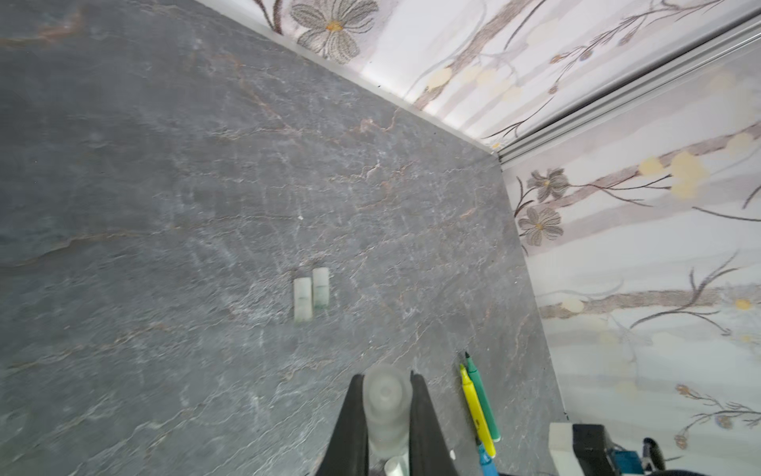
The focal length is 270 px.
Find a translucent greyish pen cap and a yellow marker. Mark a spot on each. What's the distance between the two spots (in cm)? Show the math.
Translucent greyish pen cap: at (387, 387), depth: about 7.8 cm
Yellow marker: at (479, 420), depth: about 36.1 cm
Offset across the image: about 22.9 cm
Depth offset = 36.1 - 7.8 = 28.3 cm
Straight-line distance = sqrt(offset across the image^2 + depth offset^2) = sqrt(22.9^2 + 28.3^2) = 36.4 cm
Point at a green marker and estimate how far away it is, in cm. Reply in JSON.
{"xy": [474, 374], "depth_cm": 38.0}
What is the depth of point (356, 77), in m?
0.403
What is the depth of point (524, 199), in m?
0.756
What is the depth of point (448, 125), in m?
0.604
